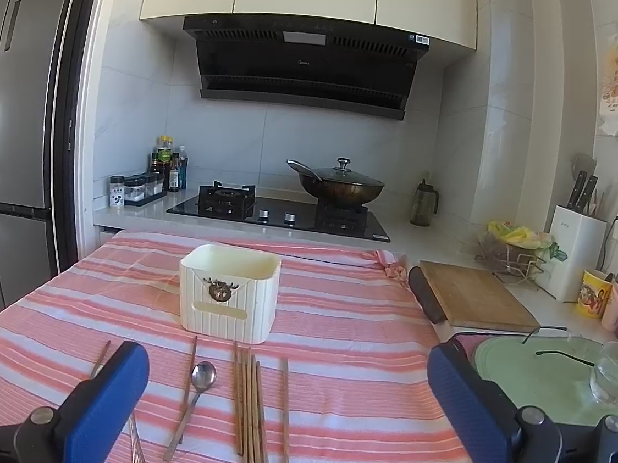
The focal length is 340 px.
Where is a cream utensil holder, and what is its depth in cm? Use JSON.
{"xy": [226, 285], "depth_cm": 53.0}
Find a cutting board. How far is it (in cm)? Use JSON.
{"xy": [471, 295], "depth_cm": 65.3}
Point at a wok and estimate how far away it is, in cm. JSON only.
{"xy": [340, 187], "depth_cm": 109.6}
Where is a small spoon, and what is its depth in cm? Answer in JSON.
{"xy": [205, 372], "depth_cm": 44.9}
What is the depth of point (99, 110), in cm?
94.3
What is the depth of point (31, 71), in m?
0.840
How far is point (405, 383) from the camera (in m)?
0.487
